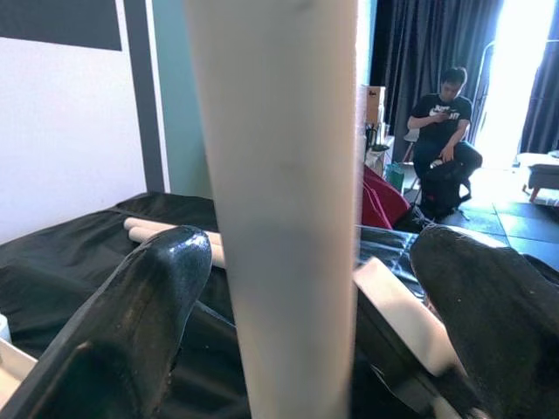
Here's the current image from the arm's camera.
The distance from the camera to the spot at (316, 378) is 10 centimetres.
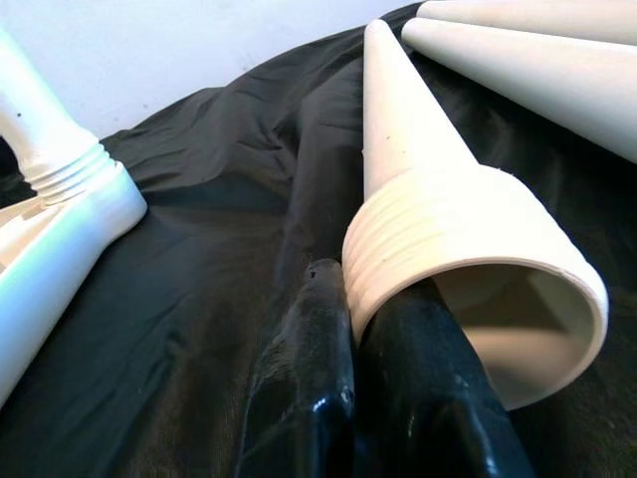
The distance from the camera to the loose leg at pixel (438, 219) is 7 centimetres.
